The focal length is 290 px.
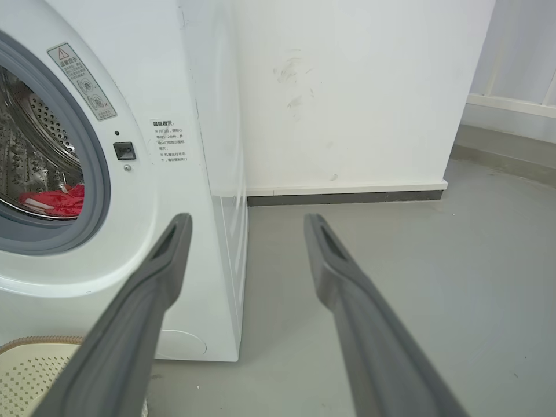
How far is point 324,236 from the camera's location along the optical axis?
0.331ft

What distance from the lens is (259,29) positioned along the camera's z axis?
2.480 feet

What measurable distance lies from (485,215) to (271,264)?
0.719 meters

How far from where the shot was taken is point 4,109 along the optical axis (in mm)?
583

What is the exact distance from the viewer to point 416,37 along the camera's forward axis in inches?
30.77

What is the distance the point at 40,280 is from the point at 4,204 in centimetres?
16.2

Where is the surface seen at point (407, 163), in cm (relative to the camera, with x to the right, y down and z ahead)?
(42.3, -14.9, 99.1)

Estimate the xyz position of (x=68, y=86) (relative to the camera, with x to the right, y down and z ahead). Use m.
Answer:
(-0.226, -0.133, 0.278)

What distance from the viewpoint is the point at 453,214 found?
100.1 centimetres

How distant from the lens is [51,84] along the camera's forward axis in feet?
0.904

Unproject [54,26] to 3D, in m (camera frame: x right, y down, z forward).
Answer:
(-0.216, -0.177, 0.244)

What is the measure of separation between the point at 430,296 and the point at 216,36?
731 mm

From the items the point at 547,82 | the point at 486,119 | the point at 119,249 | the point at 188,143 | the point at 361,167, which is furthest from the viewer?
the point at 486,119

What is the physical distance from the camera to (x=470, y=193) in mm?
1102

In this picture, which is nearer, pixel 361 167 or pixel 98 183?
pixel 98 183

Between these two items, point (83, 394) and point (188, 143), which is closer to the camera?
point (83, 394)

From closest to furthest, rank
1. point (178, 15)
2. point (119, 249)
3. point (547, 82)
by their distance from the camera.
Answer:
point (178, 15)
point (119, 249)
point (547, 82)

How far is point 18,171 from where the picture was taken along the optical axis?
570 millimetres

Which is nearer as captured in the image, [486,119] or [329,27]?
[329,27]

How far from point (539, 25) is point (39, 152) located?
5.878ft

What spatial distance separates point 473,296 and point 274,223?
0.574 m

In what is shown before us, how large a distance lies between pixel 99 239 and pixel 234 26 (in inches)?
24.19

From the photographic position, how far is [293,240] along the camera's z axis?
92.2cm
